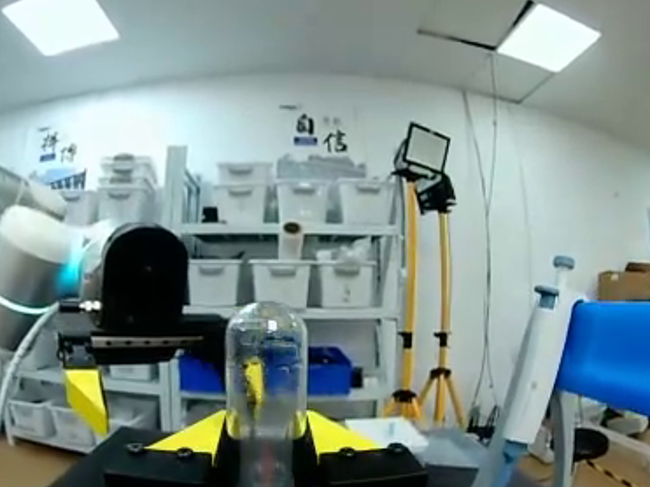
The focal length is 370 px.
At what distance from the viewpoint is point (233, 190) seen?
190.4 centimetres

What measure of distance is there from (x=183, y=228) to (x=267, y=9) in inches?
54.51

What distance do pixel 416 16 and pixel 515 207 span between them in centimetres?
154.6

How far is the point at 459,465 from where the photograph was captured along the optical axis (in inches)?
17.87

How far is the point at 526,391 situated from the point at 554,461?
0.492 ft

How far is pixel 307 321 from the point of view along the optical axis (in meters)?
2.29

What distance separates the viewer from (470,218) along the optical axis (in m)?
2.50

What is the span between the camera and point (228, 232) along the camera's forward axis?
1796mm

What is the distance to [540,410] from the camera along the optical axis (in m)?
0.23

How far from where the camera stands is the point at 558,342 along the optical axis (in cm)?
23.4

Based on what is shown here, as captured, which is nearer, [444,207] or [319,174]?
[444,207]

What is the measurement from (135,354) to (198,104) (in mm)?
2559

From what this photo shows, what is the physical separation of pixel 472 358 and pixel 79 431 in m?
2.54

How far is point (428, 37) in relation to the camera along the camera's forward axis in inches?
82.57

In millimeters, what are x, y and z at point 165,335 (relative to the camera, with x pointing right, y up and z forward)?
(-120, -69, 255)

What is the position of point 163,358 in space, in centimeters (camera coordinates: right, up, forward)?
(-12.5, -8.9, 26.0)

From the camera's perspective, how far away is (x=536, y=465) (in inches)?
65.59

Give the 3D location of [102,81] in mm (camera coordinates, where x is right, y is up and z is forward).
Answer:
(-1648, 1322, 2294)

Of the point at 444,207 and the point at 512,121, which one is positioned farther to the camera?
the point at 512,121

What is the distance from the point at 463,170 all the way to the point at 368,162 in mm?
720

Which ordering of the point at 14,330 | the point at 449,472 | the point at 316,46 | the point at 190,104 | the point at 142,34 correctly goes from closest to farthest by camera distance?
1. the point at 14,330
2. the point at 449,472
3. the point at 142,34
4. the point at 316,46
5. the point at 190,104

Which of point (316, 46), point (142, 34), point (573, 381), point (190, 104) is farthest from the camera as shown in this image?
point (190, 104)
